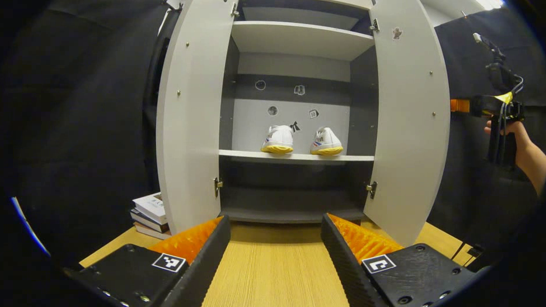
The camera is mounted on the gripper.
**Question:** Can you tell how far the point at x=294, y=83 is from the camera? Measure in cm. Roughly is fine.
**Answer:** 69 centimeters

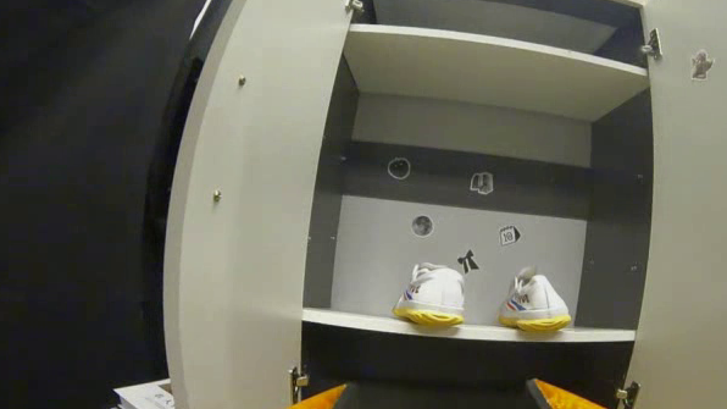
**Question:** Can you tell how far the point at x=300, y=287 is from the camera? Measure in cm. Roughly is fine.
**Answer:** 52 centimeters

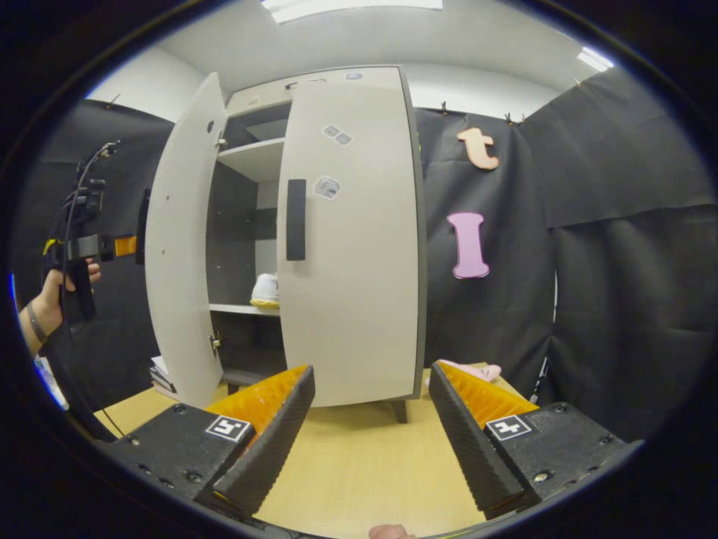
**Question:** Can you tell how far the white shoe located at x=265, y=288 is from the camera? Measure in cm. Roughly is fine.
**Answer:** 45 centimeters

